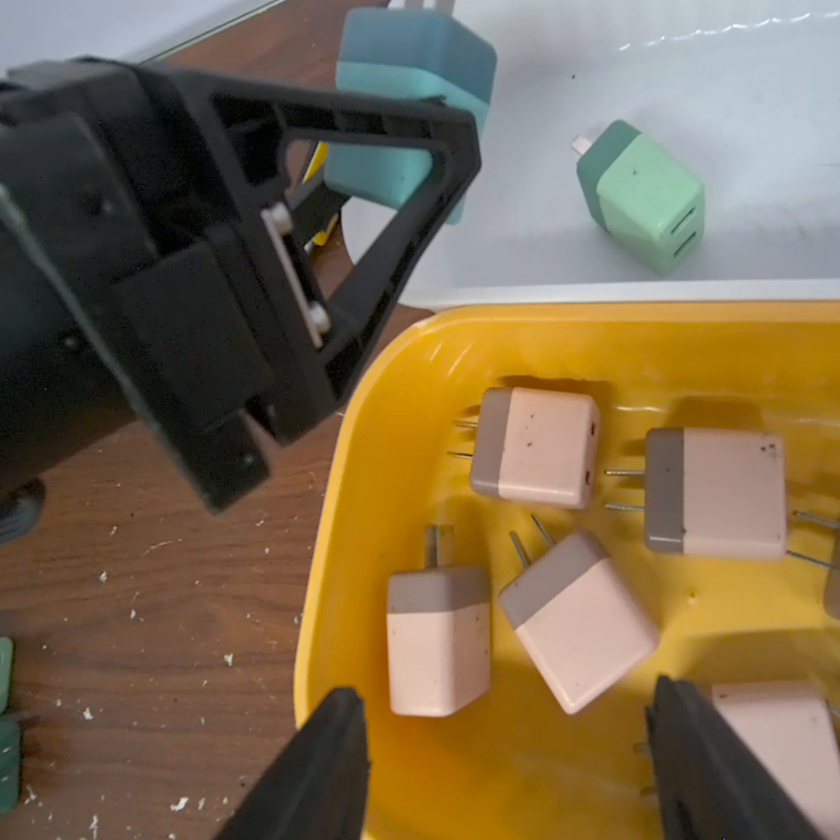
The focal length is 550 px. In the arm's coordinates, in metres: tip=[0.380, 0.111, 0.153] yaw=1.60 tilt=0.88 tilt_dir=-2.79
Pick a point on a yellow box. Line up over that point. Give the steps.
Yellow box: at (744, 324)
Where the gripper would land: (603, 674)
Offset right in the picture ≈ 0.055 m
Offset up in the picture ≈ 0.090 m
Picture right, in the arm's axes = (cos(yaw), sin(yaw)) = (cos(1.60), sin(1.60)) = (-0.029, 1.000)
Picture up, in the arm's axes = (-sin(yaw), cos(yaw)) = (-1.000, -0.029)
Move = offset right * picture right + offset up * picture up = 0.055 * (-0.029, 1.000) + 0.090 * (-1.000, -0.029) = (-0.092, 0.052) m
New position = tip + move = (0.380, 0.111) + (-0.092, 0.052) = (0.288, 0.163) m
Length of the move = sqrt((-0.092)^2 + 0.052^2) = 0.106 m
Already lined up (within 0.02 m)? 0.106 >= 0.02, so no
